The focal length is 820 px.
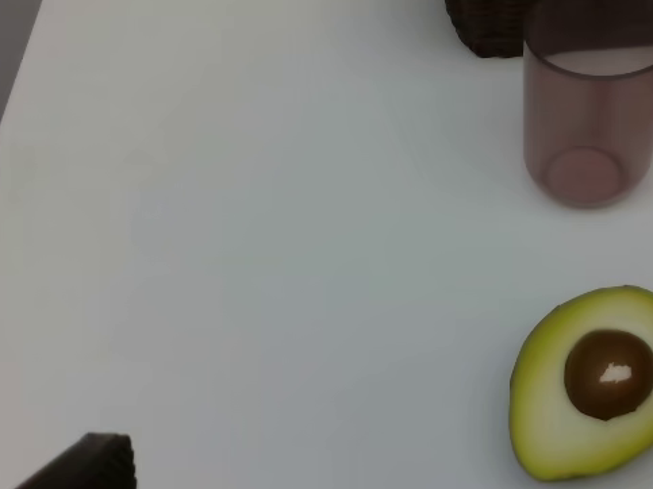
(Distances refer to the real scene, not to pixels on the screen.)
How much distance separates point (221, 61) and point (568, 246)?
0.740 ft

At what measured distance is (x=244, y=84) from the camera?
1.513 ft

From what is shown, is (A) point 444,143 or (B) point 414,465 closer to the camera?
(B) point 414,465

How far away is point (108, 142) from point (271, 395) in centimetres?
18.1

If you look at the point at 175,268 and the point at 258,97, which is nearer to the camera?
the point at 175,268

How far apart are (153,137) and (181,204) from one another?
0.171 feet

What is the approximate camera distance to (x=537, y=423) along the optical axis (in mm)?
290

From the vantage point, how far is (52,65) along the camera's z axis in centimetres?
49.3

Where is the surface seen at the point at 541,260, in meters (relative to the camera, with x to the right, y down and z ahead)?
(0.097, 0.007, 0.368)

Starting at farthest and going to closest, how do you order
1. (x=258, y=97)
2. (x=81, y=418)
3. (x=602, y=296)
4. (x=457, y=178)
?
(x=258, y=97), (x=457, y=178), (x=81, y=418), (x=602, y=296)

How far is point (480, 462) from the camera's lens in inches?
12.59

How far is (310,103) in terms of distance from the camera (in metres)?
0.446

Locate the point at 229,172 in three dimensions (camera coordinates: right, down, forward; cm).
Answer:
(-5.0, -3.7, 42.6)

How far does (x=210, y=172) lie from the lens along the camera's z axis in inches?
16.83

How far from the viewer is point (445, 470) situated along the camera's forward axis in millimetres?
320

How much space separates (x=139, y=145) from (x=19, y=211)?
0.226 ft

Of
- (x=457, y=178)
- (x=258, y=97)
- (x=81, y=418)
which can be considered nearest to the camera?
(x=81, y=418)

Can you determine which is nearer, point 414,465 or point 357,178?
point 414,465

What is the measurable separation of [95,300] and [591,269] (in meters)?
0.228

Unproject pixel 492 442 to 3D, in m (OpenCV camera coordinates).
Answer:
(0.066, 0.079, 0.324)

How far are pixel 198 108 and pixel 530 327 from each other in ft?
0.720

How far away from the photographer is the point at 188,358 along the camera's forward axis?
1.203 ft

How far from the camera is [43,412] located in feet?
1.187
